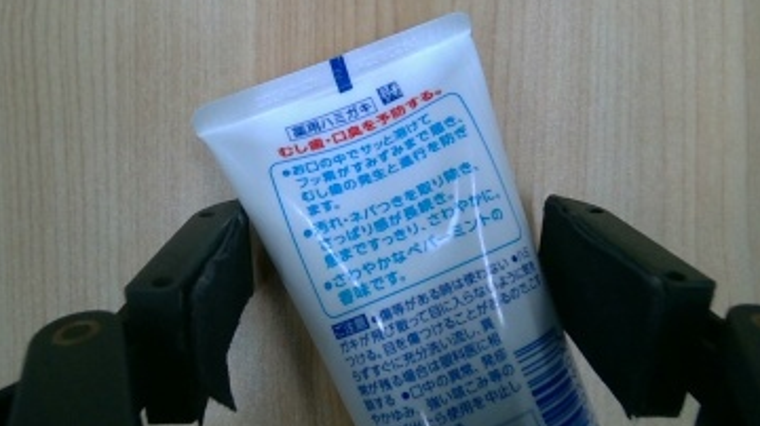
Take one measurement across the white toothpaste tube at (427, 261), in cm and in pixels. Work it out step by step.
Real span ≈ 4.2 cm
Opposite edges: (295, 304), (528, 229)
Span in pixels = √((528 - 295)² + (304 - 229)²) = 245 px
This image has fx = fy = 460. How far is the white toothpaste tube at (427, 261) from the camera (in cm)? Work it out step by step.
Depth = focal length · real span / span in pixels = 460 · 4.2 / 245 = 7.9 cm
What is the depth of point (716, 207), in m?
0.109
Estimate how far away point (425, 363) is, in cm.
7.8
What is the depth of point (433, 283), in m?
0.076
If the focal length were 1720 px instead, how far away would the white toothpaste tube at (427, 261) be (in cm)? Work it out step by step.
Depth = focal length · real span / span in pixels = 1720 · 4.2 / 245 = 29.5 cm
